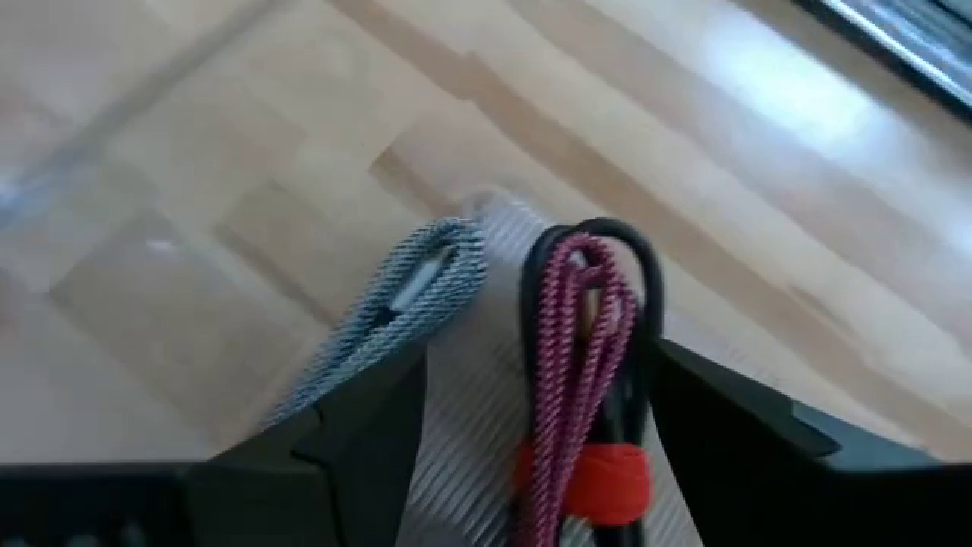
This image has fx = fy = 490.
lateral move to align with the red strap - Right: 1.6 cm.
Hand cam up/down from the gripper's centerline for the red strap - Down.
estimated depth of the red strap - 11.3 cm.
